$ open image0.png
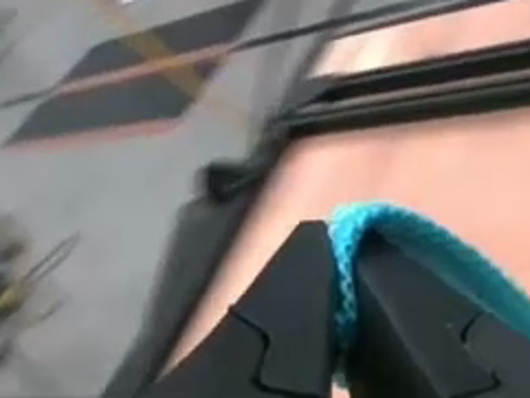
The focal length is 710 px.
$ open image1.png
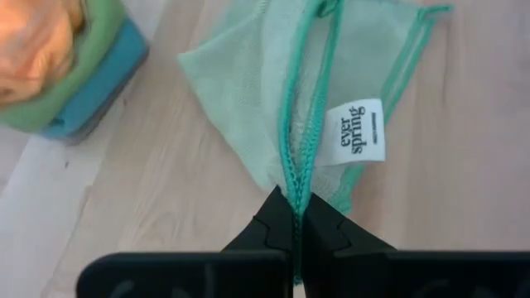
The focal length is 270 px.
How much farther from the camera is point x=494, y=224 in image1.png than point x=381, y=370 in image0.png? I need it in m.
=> 0.12 m.
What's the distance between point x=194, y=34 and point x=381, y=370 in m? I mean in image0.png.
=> 3.73 m.
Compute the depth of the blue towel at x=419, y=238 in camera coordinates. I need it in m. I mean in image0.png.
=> 0.10 m.
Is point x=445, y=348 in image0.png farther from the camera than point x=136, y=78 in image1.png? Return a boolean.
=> False
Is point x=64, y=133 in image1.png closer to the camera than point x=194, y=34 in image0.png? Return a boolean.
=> True
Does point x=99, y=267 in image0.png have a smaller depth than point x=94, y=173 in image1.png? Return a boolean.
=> False
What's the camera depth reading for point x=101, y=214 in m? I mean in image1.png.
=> 0.25 m.
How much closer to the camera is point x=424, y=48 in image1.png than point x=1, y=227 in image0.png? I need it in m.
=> 2.78 m.
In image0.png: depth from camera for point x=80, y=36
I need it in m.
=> 4.63 m.
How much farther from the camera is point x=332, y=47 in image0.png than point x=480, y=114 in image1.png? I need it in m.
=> 0.69 m.
